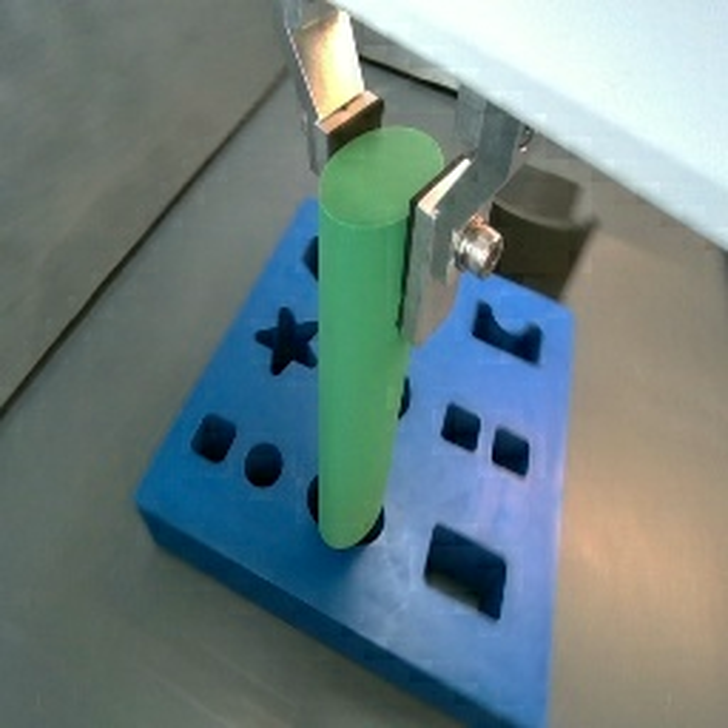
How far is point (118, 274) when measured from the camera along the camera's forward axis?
384mm

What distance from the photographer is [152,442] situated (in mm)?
314

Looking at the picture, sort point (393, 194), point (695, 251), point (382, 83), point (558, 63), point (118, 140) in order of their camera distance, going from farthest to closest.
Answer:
1. point (382, 83)
2. point (695, 251)
3. point (118, 140)
4. point (393, 194)
5. point (558, 63)

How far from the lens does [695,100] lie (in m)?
0.06

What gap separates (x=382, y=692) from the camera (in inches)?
10.03

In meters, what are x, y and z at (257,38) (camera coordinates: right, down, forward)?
(-0.118, -0.296, 0.530)

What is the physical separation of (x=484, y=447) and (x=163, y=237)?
0.32m

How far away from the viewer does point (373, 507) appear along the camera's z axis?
214 millimetres

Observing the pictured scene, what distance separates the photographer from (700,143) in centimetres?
6.1

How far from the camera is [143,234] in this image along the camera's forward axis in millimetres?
408

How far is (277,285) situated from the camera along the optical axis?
12.86 inches

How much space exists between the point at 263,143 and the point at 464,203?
1.412 ft

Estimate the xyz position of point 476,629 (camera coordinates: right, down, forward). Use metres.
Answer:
(0.062, 0.102, 0.228)

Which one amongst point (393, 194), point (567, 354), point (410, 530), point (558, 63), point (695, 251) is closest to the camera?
point (558, 63)

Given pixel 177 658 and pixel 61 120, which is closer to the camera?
pixel 177 658

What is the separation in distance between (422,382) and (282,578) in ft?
0.43

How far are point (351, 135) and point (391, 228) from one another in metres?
0.03

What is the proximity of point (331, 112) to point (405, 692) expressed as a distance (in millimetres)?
234

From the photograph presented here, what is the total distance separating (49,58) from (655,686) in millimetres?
538

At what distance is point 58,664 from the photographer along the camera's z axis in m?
0.25

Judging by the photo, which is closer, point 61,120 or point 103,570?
point 103,570

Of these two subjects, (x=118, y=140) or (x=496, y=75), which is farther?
(x=118, y=140)

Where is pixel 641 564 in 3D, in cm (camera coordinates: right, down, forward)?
(19.8, 10.3, 30.5)
